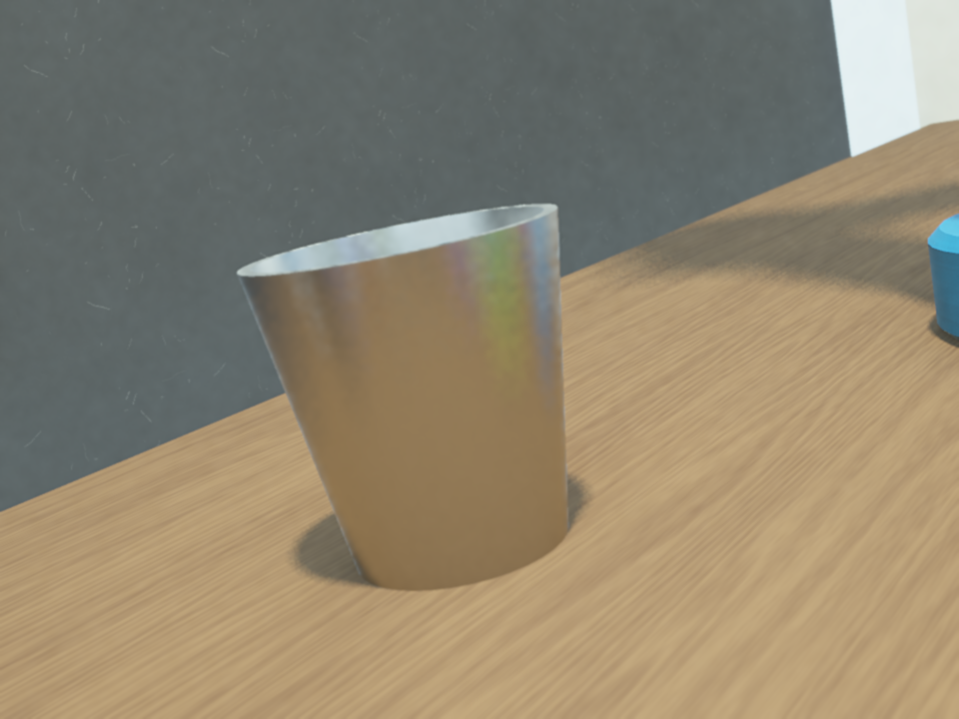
Straight-line distance, the cup near (x=429, y=388) to the point at (x=919, y=553): 4 inches.
From the viewpoint of this photo, the cup near (x=429, y=388) is 9 inches away.
Straight-line distance, the point at (x=564, y=643) to the point at (x=451, y=376): 2 inches.
Between the point at (x=487, y=545) and the point at (x=385, y=63), the one lying at greater depth is the point at (x=385, y=63).
From the viewpoint of this photo, the point at (x=919, y=553) is 9 inches away.
From where the picture was taken, the point at (x=564, y=643) is about 9 inches away.
